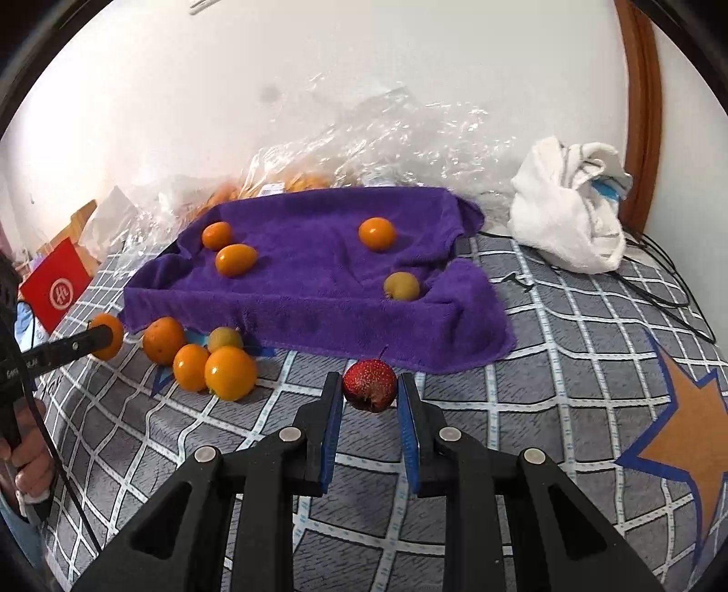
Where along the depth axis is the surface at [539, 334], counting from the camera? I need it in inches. 6.3 inches.
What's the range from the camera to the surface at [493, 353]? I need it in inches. 6.3 inches.
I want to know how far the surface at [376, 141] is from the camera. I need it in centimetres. 36.3 centimetres.
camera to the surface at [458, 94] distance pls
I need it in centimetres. 33.4 centimetres.
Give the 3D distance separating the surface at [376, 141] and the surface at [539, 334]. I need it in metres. 0.348 metres.
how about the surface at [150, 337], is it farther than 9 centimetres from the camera Yes.
